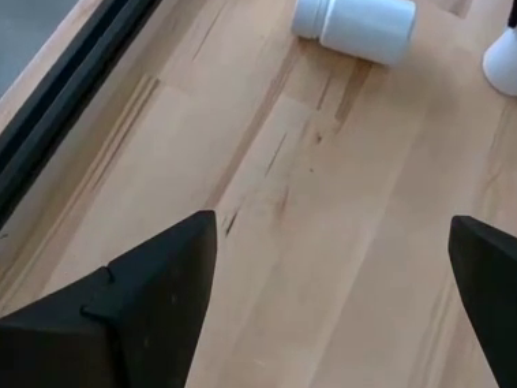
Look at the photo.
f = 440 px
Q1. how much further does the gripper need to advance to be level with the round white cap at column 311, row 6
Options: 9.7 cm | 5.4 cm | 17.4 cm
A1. 17.4 cm

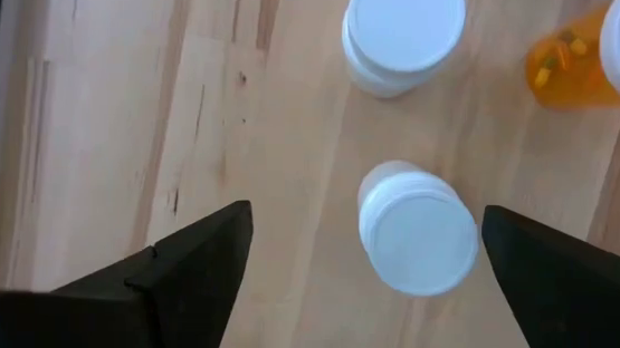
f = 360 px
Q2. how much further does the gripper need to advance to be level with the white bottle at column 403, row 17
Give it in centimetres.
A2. 2.0 cm

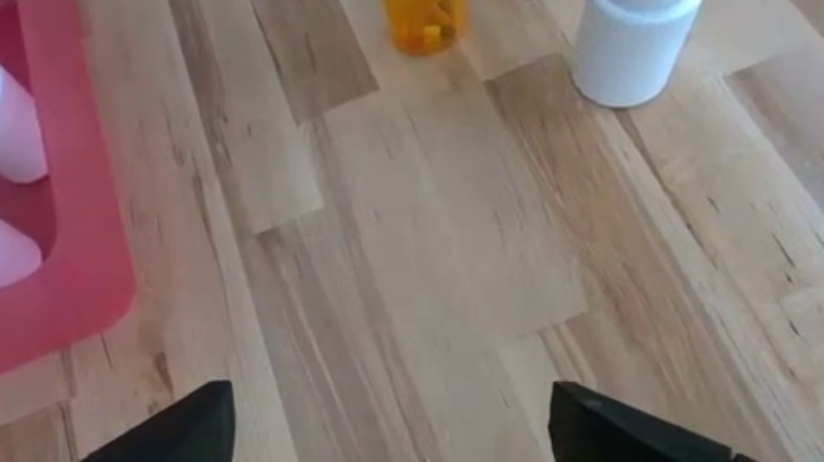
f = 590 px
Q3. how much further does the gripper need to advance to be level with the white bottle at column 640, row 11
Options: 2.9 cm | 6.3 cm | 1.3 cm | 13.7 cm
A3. 13.7 cm

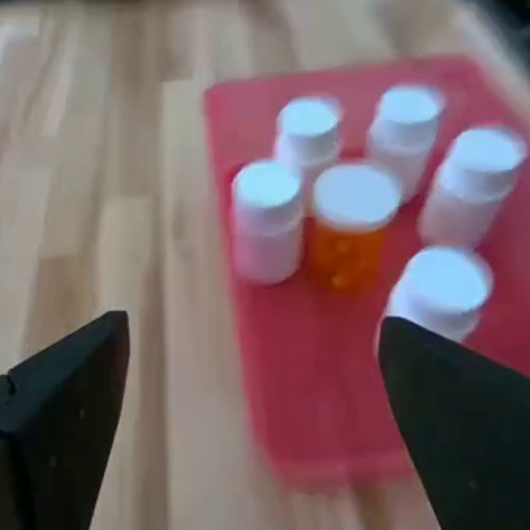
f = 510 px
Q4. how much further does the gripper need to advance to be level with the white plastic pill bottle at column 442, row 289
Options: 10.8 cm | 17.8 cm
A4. 10.8 cm

